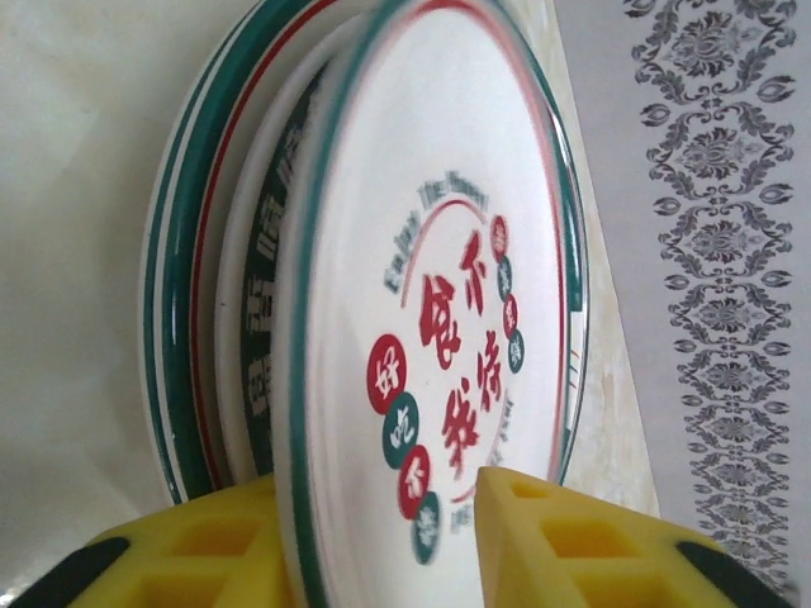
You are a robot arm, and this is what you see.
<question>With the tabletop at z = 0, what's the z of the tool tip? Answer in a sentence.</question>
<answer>The drop is 0.05 m.</answer>
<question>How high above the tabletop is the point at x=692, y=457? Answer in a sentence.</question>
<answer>It's 0.04 m up.</answer>
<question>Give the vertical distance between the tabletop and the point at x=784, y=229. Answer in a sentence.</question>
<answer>It's 0.10 m up.</answer>
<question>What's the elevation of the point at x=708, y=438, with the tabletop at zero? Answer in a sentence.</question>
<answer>It's 0.05 m up.</answer>
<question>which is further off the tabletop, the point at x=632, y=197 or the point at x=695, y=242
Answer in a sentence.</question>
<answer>The point at x=695, y=242 is higher.</answer>
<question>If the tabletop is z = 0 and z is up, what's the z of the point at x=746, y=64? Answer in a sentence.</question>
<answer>It's 0.09 m up.</answer>
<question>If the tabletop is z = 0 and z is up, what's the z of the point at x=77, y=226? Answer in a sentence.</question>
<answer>Its height is 0.00 m.</answer>
